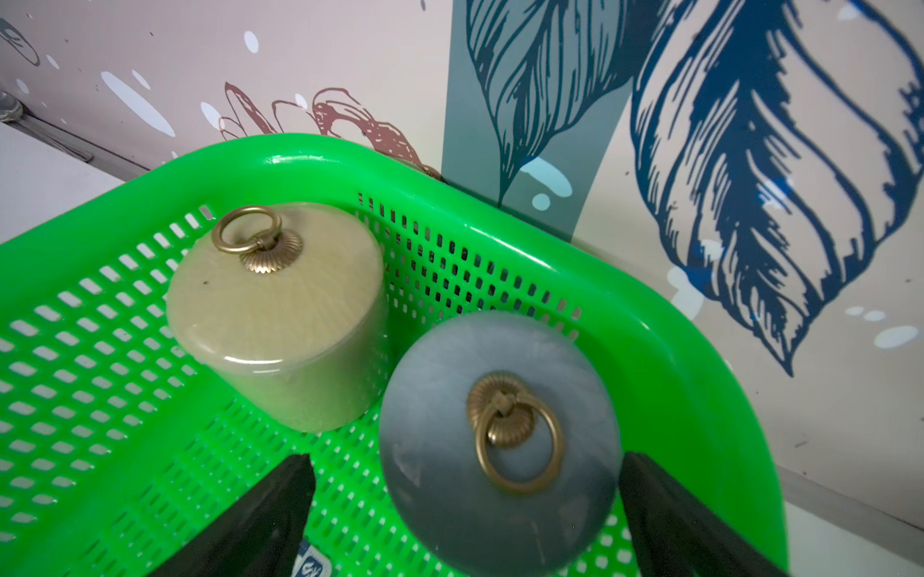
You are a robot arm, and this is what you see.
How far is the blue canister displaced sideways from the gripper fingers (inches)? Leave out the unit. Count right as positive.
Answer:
+0.4
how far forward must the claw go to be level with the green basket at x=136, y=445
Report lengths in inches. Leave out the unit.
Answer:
1.9
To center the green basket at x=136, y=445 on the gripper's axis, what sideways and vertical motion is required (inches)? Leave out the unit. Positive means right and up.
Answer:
(-6.5, -2.0)
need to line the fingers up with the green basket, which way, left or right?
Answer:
left
